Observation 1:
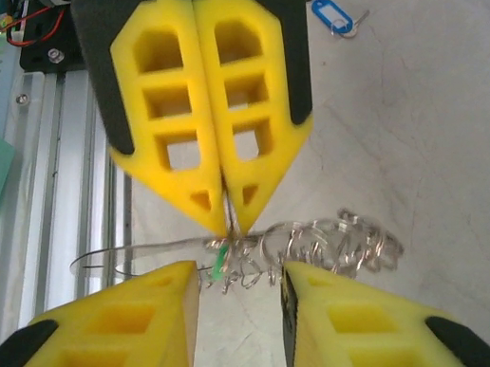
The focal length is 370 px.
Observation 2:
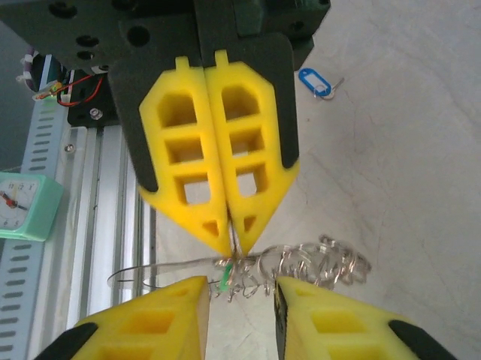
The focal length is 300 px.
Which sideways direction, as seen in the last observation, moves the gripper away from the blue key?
left
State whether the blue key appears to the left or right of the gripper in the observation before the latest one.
right
